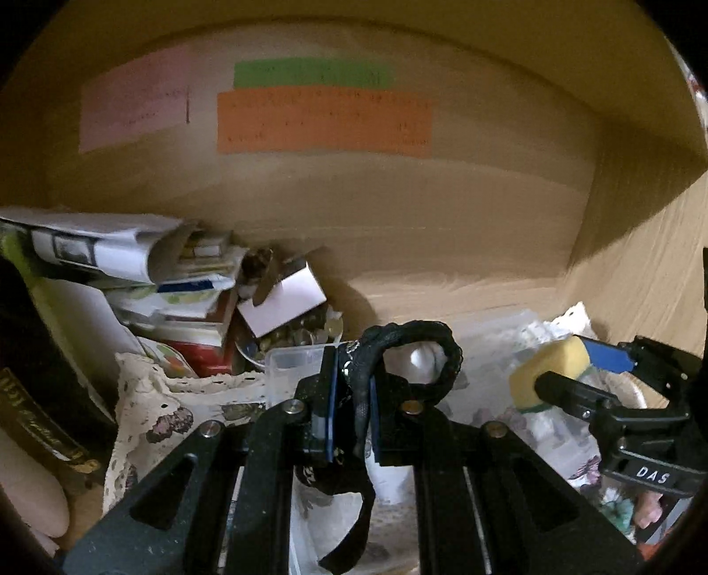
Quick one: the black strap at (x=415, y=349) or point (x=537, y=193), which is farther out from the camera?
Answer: Point (x=537, y=193).
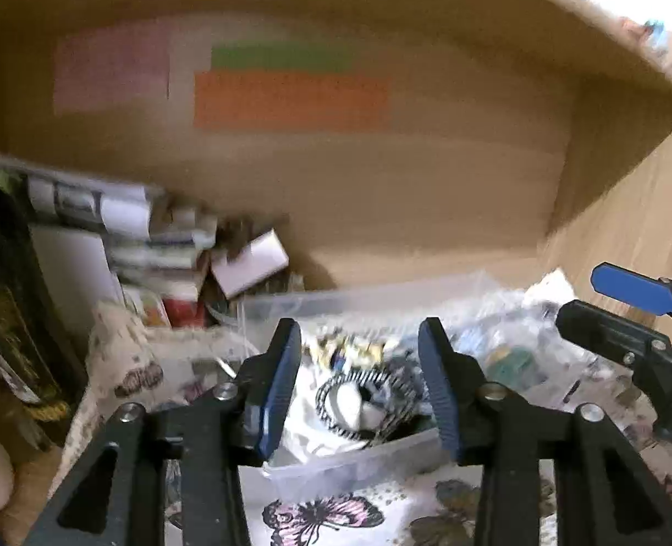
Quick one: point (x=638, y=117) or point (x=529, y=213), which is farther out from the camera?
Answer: Point (x=529, y=213).
